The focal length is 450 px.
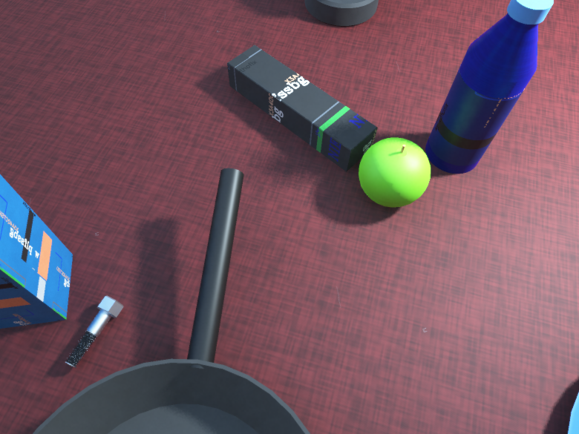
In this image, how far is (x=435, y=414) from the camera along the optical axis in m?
0.374

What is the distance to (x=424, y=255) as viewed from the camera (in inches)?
17.67

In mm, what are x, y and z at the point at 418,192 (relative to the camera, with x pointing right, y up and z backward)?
(126, 24, -438)

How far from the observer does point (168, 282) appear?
428mm

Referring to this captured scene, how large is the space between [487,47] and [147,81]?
0.393 meters

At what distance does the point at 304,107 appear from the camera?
0.496m

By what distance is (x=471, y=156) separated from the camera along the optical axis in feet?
1.557

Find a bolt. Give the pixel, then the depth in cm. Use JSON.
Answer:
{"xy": [95, 328], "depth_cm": 39.0}

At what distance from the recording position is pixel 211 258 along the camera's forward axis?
377mm

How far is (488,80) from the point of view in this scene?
39.1 centimetres

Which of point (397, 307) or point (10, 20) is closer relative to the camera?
point (397, 307)

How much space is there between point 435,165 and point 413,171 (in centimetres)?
9.3

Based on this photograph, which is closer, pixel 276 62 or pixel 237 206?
pixel 237 206

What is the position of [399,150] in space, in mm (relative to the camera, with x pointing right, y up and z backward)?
(106, 64, -432)

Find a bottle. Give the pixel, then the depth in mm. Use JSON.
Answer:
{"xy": [488, 85], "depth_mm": 395}

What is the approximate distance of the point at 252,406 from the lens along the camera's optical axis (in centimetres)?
35.2

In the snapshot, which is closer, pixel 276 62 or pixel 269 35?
pixel 276 62

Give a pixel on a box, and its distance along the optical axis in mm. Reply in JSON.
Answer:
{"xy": [301, 107], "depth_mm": 496}

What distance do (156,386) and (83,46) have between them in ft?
1.526

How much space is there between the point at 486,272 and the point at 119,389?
348 millimetres
